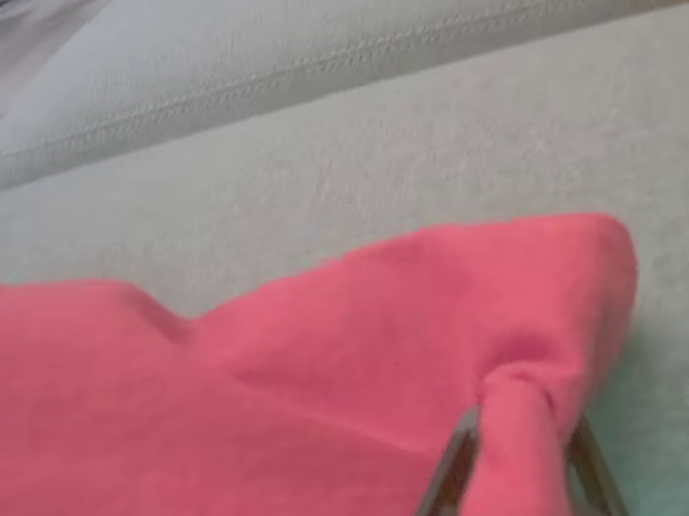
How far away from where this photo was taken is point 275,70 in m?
0.498

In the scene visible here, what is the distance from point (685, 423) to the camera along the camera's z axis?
0.317 feet

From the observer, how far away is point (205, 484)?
0.113 metres

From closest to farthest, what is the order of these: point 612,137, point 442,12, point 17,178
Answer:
point 612,137, point 442,12, point 17,178

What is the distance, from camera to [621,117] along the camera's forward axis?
18.5cm

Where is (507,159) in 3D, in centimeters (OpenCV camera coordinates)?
(4.5, -2.8, 18.6)

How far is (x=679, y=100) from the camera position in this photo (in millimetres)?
182

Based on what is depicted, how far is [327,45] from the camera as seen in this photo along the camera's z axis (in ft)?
1.600

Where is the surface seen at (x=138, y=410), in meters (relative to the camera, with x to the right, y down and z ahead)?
(-0.037, 0.028, 0.128)

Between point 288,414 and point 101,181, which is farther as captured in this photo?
point 101,181

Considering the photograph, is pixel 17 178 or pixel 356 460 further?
pixel 17 178

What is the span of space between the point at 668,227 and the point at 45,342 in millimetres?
131

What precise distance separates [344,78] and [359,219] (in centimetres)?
31.4

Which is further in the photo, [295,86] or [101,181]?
[295,86]

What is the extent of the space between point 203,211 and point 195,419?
12.0 cm

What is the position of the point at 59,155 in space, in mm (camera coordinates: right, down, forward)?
(-199, -69, 551)

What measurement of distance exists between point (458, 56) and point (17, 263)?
0.306 meters

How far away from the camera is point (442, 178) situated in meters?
0.192

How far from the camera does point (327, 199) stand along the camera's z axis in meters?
0.206

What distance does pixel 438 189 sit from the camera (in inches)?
7.36

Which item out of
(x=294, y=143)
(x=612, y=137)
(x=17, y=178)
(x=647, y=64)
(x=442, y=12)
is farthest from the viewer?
(x=17, y=178)

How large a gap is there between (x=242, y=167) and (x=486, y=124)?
92 millimetres

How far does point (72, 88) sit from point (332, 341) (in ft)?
1.672
